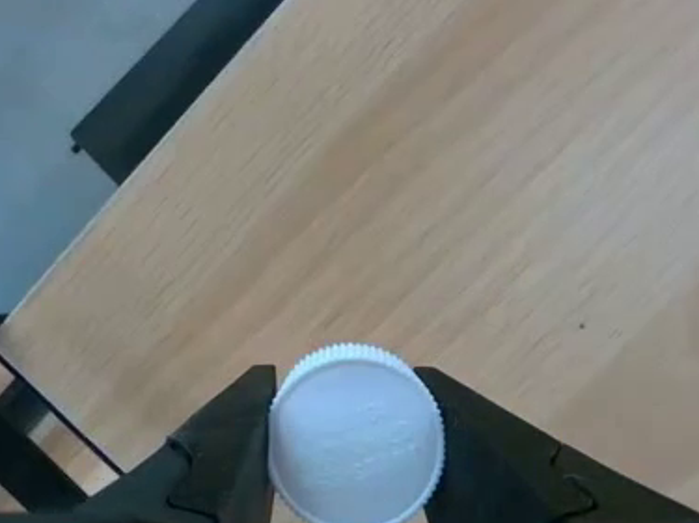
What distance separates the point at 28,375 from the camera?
0.489 feet

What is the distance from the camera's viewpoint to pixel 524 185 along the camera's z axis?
0.483ft

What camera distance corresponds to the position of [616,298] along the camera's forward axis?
147mm

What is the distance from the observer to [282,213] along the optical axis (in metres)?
0.147

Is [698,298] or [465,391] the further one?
[698,298]

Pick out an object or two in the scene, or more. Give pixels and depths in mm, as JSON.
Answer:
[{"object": "white-capped bottle", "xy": [355, 440], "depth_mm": 85}]

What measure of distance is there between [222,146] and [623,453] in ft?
0.401

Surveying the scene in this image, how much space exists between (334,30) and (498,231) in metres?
0.062

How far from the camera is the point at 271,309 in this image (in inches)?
5.81

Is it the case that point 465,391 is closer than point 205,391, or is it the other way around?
point 465,391

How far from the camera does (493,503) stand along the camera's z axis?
2.88 inches

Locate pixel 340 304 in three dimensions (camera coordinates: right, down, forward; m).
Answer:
(-0.003, 0.011, 0.148)

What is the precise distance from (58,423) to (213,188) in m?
0.073

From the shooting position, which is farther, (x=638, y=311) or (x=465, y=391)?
(x=638, y=311)

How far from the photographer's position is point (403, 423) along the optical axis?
8.7cm

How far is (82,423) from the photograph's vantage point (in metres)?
0.149

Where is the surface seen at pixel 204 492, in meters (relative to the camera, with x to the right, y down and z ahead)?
(-0.015, 0.024, 0.060)
